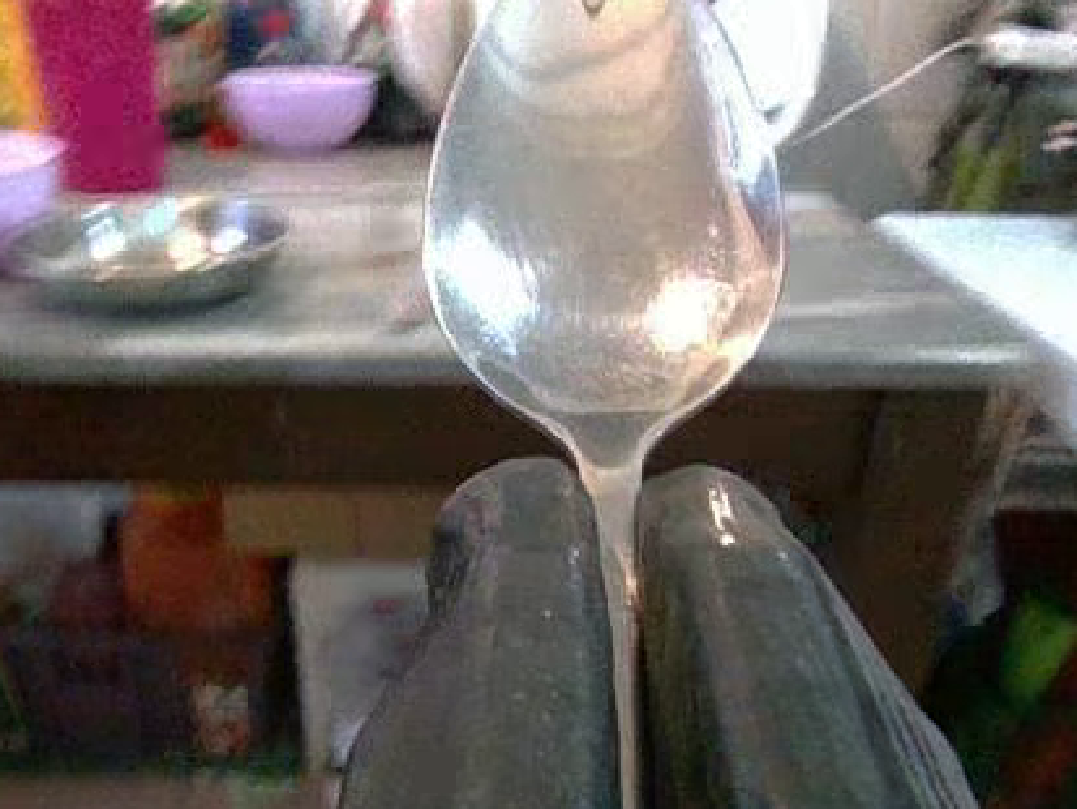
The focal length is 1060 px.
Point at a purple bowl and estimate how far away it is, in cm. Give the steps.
Location: (298, 108)
Opposite edges: (225, 109), (368, 109)
Size in pixels = 368 − 225 = 143 px
Real size ≈ 12.7 cm
Depth = focal length × real size / size in pixels = 1060 × 12.7 / 143 = 94.1 cm
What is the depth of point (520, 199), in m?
0.12
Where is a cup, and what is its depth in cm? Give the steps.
Location: (84, 3)
Opposite edges: (42, 78), (154, 72)
Size in pixels = √((154 − 42)² + (78 − 72)²) = 112 px
Real size ≈ 8.2 cm
Depth = focal length × real size / size in pixels = 1060 × 8.2 / 112 = 77.6 cm
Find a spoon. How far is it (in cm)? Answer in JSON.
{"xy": [606, 249], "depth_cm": 12.0}
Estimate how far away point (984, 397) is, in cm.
55.8
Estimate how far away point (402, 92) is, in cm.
102.4
